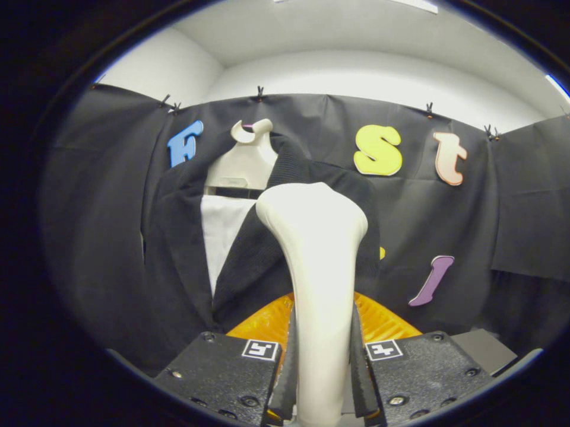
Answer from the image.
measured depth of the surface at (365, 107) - 63 cm
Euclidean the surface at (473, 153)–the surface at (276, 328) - 98 cm
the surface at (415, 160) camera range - 58 cm
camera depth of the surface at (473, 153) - 48 cm
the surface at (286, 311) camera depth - 10 cm
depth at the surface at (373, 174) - 63 cm
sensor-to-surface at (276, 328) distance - 9 cm
